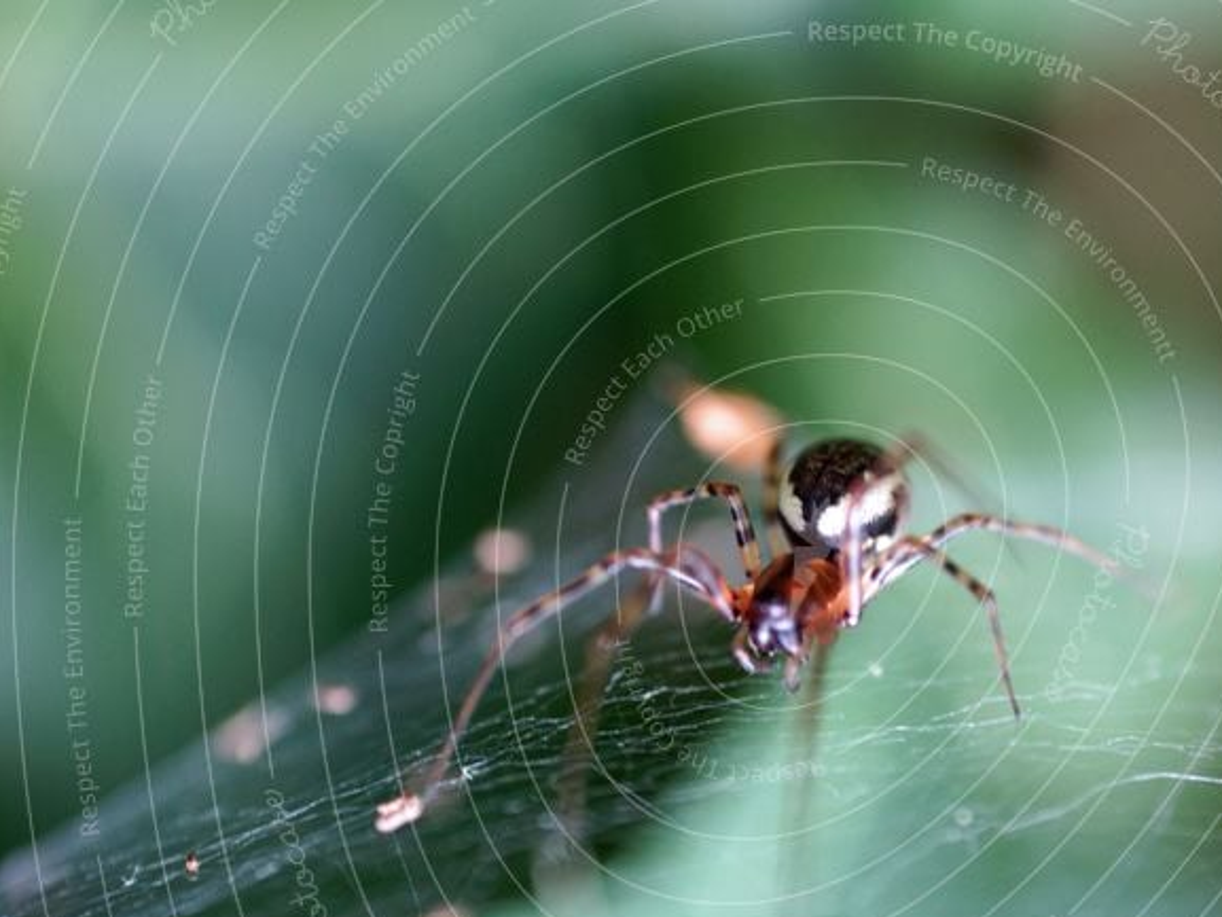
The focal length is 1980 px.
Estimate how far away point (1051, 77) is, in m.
0.03
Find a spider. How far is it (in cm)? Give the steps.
Location: (778, 589)
Opposite edges: (378, 812), (1064, 532)
Size in pixels = sqrt((1064 - 378)^2 + (812 - 532)^2) = 741 px
True size: about 1.3 cm
Distance from the camera = focal length * true size / size in pixels = 1980 * 1.3 / 741 = 3.5 cm
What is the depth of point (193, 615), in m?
0.03
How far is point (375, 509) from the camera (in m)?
0.03
